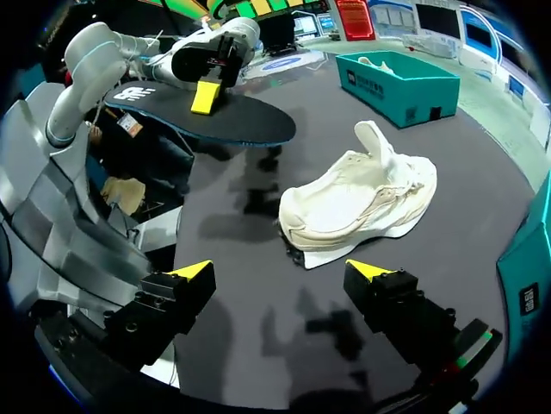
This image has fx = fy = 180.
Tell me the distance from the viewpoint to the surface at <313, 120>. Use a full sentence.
Measured from the camera, the surface at <313, 120> is 50.5 cm away.
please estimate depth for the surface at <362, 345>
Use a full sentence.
Relative to the camera, the surface at <362, 345> sits at a depth of 16.5 cm.
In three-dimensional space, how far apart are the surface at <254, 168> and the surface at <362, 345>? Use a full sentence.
A string stretched from the surface at <254, 168> to the surface at <362, 345> would measure 42.2 cm.
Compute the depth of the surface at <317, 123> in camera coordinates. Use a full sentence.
The surface at <317, 123> has a depth from the camera of 48.6 cm.
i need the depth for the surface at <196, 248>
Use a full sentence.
Seen from the camera, the surface at <196, 248> lies at a depth of 34.3 cm.
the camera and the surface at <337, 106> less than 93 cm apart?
yes
